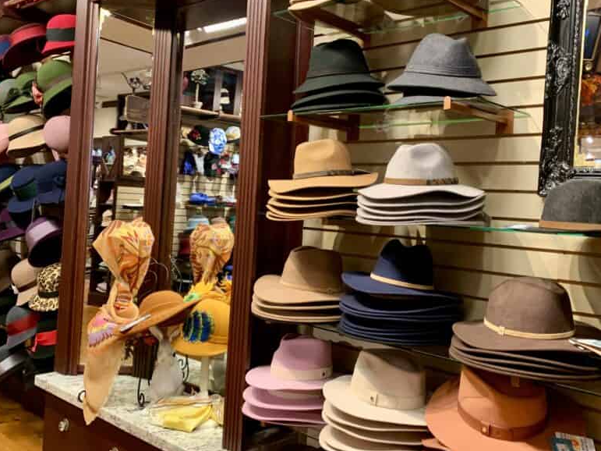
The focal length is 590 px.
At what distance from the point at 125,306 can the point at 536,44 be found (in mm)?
1916

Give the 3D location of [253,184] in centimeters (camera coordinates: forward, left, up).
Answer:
(222, 18, 15)

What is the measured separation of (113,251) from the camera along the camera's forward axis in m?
2.55

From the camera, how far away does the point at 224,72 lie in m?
2.69

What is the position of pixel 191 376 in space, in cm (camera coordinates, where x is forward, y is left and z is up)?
(276, 50, -70)

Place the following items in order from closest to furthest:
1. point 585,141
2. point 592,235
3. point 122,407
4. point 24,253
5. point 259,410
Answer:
point 592,235
point 585,141
point 259,410
point 122,407
point 24,253

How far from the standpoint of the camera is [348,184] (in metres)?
1.96

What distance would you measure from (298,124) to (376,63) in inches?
15.6

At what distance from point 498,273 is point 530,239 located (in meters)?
0.16

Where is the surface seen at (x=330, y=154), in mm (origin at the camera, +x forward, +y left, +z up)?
(2034, -103, 248)

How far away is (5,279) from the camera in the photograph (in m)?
3.81

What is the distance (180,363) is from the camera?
110 inches

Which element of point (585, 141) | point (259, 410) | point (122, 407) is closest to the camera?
point (585, 141)

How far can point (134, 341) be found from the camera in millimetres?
2805

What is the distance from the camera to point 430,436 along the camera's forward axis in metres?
1.76

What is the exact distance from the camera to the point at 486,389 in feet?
5.24

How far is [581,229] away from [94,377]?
1976 millimetres

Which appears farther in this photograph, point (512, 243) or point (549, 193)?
point (512, 243)

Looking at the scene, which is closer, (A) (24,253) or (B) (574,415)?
(B) (574,415)

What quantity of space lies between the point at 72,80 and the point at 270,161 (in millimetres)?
1613

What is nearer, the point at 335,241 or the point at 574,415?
the point at 574,415

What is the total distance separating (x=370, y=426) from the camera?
1.79 meters

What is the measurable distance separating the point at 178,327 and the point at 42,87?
6.00 feet
